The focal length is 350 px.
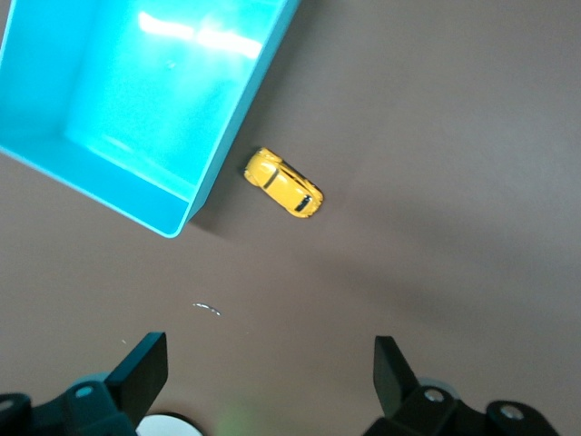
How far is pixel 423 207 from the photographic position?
0.461 m

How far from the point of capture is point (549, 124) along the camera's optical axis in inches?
16.55

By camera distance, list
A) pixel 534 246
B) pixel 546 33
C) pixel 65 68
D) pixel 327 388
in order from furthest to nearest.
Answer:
pixel 327 388
pixel 534 246
pixel 65 68
pixel 546 33

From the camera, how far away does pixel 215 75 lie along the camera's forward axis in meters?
0.439

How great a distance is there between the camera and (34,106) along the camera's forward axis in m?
0.413

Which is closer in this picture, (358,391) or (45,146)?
(45,146)

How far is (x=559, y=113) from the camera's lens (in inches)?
16.37

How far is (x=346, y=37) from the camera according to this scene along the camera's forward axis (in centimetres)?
41.4

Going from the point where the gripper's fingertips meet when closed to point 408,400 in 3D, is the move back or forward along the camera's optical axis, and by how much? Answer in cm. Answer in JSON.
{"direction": "back", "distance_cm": 6.0}

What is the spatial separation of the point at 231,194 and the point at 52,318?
368 millimetres

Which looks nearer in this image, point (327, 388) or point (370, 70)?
point (370, 70)

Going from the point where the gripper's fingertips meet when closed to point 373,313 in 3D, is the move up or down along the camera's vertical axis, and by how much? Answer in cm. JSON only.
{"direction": "down", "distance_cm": 7.1}

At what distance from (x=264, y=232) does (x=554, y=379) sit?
0.475 metres

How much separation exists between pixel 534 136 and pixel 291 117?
298 mm

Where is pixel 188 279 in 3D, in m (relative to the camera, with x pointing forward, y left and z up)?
(0.520, 0.155, -0.085)

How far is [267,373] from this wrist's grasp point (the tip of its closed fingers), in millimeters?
429

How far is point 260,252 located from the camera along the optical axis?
1.639ft

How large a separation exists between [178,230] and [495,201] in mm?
394

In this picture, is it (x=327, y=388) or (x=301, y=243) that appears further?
(x=327, y=388)

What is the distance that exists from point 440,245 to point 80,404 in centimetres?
45.5

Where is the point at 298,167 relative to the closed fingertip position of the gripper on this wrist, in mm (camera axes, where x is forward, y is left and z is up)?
(298, -17, 133)

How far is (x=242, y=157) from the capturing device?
465 millimetres

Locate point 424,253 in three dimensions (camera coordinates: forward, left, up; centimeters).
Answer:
(47.8, -17.8, -4.3)

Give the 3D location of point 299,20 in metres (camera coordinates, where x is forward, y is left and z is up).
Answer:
(0.413, -0.007, 0.238)

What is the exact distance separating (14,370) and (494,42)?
2.842 feet

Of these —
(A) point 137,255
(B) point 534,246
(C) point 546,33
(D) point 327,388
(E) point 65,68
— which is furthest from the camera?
(D) point 327,388

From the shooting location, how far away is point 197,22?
1.390 feet
